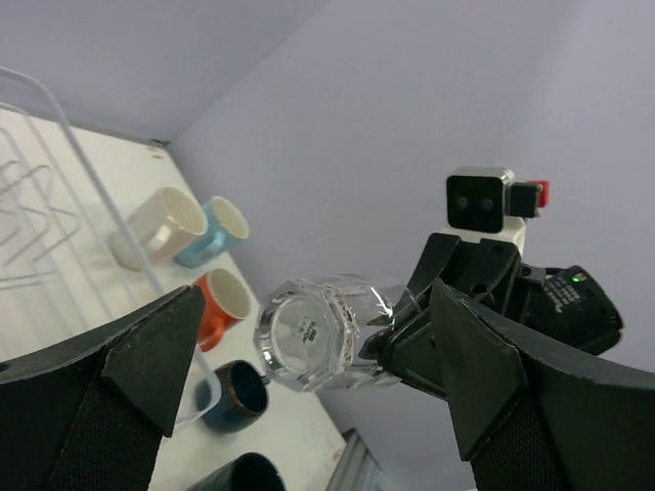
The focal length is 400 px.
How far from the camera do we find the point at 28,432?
6.6cm

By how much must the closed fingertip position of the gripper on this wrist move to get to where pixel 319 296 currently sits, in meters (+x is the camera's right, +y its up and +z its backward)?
(0.002, 0.004, -0.026)

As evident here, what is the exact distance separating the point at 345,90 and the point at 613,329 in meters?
0.656

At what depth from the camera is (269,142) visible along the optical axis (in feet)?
2.735

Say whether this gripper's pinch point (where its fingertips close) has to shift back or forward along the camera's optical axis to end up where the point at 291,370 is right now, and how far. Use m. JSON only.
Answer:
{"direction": "forward", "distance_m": 0.027}

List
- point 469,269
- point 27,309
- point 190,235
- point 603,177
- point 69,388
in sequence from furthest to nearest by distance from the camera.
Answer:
point 603,177
point 190,235
point 27,309
point 469,269
point 69,388

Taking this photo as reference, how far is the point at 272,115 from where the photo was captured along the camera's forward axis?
32.60 inches

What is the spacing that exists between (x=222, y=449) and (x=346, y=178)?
51.6 cm

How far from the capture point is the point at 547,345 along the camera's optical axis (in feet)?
0.299

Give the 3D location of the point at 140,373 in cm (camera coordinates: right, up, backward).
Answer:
(-5.1, -3.3, -10.4)

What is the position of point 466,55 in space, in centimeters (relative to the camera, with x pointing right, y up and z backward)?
(23.8, 34.8, -71.4)

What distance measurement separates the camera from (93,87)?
24.88 inches

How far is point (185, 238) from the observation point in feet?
1.738

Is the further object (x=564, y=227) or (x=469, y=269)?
(x=564, y=227)

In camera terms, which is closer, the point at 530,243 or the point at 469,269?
the point at 469,269

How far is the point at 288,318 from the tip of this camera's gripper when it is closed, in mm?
33

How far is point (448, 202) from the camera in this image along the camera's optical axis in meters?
0.289

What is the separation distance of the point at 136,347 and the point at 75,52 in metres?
0.633

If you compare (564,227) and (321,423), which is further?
(321,423)

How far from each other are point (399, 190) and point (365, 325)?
613 mm

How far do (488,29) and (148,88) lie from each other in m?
0.612

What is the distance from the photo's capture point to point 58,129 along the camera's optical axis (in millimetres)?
597

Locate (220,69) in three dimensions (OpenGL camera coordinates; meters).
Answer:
(-0.220, 0.349, -0.770)

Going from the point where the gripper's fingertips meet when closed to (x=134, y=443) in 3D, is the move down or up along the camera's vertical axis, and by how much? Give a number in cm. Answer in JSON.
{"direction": "down", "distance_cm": 2.5}

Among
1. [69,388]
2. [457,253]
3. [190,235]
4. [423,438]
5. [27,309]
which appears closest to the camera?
[69,388]

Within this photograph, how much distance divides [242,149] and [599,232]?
695 mm

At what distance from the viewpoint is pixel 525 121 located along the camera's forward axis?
2.268 ft
